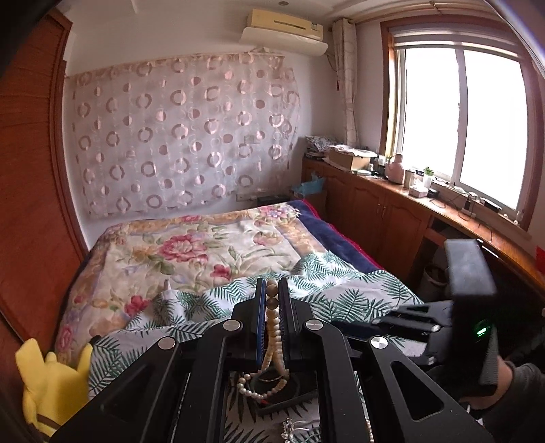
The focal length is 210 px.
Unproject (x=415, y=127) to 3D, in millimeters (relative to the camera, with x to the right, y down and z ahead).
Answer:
(1302, -947, 1398)

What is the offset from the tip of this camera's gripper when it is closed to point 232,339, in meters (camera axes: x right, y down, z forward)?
(-0.015, 0.007, -0.058)

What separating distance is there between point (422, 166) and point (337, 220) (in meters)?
0.961

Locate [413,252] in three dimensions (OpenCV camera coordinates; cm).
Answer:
(96.5, 13.9, 119.8)

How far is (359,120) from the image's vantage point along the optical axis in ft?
5.995

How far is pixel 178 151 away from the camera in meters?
1.674

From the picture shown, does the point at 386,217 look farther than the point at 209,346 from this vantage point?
Yes

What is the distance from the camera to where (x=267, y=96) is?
1.737 meters

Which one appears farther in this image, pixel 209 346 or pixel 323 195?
pixel 323 195

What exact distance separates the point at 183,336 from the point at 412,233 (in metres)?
1.415

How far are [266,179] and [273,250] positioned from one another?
1255 mm

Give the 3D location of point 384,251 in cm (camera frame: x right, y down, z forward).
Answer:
(85.9, 15.1, 144.8)

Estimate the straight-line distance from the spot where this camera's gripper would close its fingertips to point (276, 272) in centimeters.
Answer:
78.2

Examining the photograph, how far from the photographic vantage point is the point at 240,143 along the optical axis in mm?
1882

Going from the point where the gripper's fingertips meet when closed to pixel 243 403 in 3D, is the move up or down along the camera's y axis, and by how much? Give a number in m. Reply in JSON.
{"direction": "down", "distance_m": 0.203}

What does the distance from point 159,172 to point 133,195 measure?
0.347m

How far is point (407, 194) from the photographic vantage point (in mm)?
1231

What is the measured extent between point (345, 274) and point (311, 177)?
1481 millimetres

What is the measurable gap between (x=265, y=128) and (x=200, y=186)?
858mm

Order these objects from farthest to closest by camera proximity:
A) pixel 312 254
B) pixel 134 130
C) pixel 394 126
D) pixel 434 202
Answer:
pixel 394 126
pixel 134 130
pixel 434 202
pixel 312 254

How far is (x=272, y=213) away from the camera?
1419mm

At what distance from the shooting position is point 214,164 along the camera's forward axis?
1.875m

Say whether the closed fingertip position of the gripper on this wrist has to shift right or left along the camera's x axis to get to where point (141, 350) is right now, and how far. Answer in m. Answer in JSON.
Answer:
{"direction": "left", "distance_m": 0.225}

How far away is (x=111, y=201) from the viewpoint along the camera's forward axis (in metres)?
1.561

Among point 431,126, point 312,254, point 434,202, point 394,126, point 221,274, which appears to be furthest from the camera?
point 394,126

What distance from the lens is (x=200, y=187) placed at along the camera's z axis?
192.4cm

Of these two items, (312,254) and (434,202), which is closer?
(312,254)
